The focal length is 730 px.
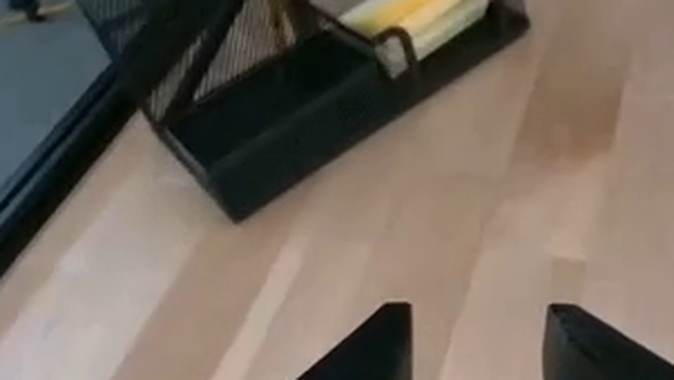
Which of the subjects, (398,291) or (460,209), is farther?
(460,209)

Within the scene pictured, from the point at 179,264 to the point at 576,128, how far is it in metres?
0.207

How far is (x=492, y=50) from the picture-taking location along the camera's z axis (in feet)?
1.339

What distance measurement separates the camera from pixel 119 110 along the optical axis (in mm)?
460

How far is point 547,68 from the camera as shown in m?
0.390

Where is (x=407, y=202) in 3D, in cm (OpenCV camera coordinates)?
(3.5, 0.6, 34.9)

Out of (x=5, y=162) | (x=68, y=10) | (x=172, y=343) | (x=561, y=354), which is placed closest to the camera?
(x=561, y=354)

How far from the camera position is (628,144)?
13.16 inches

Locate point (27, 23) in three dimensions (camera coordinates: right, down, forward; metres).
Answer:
(-1.053, -0.570, 2.624)

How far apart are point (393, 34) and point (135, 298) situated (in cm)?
18.0

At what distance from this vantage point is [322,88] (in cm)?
37.9

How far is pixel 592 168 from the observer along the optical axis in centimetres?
33.0

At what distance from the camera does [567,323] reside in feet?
0.311

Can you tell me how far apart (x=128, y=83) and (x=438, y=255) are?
0.614ft

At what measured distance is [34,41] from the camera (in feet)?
8.236

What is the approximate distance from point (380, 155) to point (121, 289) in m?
0.143

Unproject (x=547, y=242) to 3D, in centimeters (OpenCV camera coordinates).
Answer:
(9.2, 2.3, 30.7)

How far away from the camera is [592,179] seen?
1.065ft

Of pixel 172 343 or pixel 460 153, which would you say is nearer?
pixel 172 343

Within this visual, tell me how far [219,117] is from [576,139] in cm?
18.3

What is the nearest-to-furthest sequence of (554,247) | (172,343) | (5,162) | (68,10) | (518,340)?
(518,340), (554,247), (172,343), (5,162), (68,10)

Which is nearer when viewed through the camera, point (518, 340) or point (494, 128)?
point (518, 340)

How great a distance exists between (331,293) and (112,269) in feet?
0.392
